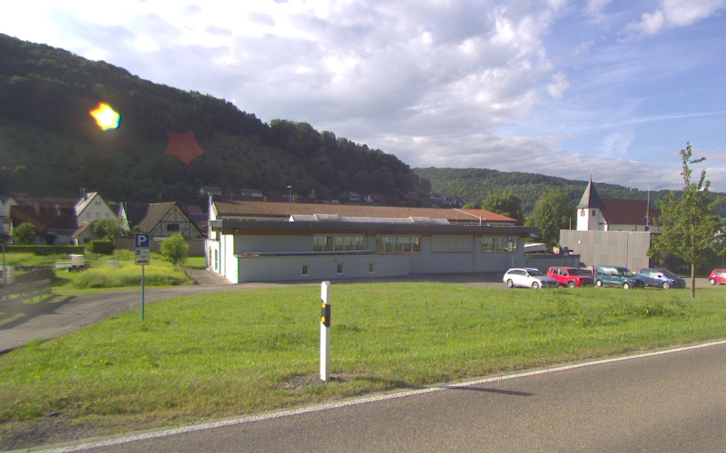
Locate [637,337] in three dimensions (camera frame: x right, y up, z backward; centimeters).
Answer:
(474, -184, -776)

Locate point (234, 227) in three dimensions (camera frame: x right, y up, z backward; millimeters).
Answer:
(-10489, -115, -39696)

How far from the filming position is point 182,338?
9.96 meters

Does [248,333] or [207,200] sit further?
[207,200]

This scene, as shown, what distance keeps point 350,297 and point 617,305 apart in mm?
10283

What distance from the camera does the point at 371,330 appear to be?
1148 cm

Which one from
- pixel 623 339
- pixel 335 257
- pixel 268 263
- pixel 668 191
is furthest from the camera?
pixel 335 257

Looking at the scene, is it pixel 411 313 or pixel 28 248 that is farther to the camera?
pixel 28 248

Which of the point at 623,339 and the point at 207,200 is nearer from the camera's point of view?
the point at 623,339

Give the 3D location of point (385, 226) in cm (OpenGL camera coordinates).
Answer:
(223, -4, -4548)

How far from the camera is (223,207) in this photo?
57.9m

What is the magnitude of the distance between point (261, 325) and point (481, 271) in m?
37.6

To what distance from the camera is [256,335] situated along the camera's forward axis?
10.4m

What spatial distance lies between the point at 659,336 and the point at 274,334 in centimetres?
771

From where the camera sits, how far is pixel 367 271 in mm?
42792

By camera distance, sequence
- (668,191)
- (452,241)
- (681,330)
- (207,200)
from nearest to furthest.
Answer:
(681,330), (668,191), (452,241), (207,200)

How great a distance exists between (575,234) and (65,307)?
62382mm

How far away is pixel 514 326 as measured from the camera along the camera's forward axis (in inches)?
466

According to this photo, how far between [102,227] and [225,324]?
8114 cm

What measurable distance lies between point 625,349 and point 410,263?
129ft

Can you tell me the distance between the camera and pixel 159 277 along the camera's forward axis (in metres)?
35.8

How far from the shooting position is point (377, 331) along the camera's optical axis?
11.3m

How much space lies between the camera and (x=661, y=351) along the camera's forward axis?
676 cm
